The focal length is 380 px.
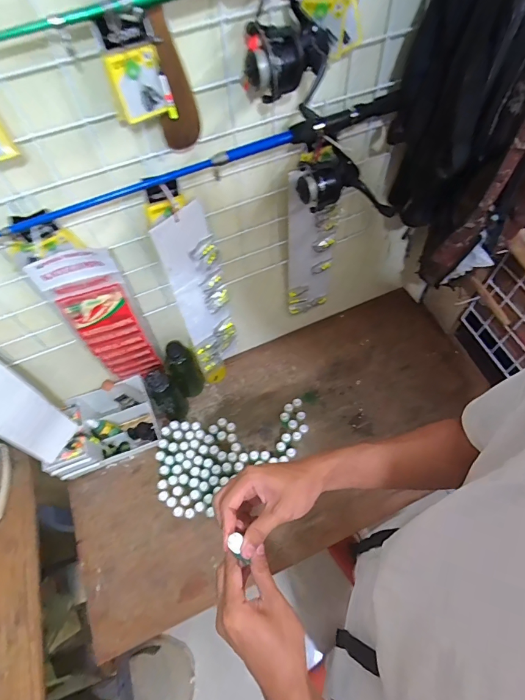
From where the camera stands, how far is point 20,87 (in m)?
0.382

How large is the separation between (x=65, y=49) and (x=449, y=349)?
94.0 centimetres

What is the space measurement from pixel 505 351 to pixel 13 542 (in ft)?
3.627

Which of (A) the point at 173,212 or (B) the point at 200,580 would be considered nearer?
(A) the point at 173,212

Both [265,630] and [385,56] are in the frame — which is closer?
[265,630]

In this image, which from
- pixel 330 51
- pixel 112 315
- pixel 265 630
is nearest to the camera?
pixel 265 630

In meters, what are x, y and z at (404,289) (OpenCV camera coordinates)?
(0.389, -0.166, 1.036)

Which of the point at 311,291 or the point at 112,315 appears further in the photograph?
the point at 311,291

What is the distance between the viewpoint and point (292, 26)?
1.366ft

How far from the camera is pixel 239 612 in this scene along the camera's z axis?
1.280ft

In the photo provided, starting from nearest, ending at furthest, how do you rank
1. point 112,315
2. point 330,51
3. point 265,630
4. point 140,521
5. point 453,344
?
point 265,630 < point 330,51 < point 112,315 < point 140,521 < point 453,344

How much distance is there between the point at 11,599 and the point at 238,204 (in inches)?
31.15

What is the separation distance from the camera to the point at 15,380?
2.121 ft

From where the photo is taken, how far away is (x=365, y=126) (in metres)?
0.566

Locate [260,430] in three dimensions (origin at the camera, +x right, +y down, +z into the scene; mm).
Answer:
(-5, 188, 879)

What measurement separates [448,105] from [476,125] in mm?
66

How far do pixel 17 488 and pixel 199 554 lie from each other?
0.389m

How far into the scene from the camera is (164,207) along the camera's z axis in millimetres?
527

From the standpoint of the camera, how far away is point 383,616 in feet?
1.425

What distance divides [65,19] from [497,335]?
0.947 metres

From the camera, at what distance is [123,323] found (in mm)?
666

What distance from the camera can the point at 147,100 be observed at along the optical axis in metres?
0.413

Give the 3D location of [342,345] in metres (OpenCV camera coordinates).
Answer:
(0.205, -0.012, 0.964)
